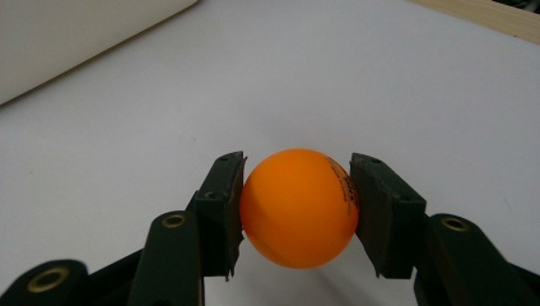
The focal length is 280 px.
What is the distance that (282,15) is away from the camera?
26.0 centimetres

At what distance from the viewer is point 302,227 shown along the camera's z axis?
6.9 cm

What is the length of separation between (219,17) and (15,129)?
18.8 cm

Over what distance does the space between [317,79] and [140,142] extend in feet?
0.440

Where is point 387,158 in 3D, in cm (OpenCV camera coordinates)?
(7.2, 0.4, 16.8)

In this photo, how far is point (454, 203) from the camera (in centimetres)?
15.0

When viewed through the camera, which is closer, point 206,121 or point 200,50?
point 206,121

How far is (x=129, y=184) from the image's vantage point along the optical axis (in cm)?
16.8

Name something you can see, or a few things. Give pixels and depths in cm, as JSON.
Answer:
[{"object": "orange ball", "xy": [299, 208], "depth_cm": 6.9}]

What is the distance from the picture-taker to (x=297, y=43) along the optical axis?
9.27 inches

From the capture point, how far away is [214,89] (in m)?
0.209

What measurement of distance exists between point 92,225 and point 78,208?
1.6 centimetres

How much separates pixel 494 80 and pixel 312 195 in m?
0.205

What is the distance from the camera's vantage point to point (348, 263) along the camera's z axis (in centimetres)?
13.7

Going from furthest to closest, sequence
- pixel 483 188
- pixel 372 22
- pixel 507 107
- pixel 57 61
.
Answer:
pixel 372 22 → pixel 57 61 → pixel 507 107 → pixel 483 188

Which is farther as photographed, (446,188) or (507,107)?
(507,107)

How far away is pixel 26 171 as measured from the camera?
178mm

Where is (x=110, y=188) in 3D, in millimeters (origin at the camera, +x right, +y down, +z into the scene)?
(-97, 22, 168)
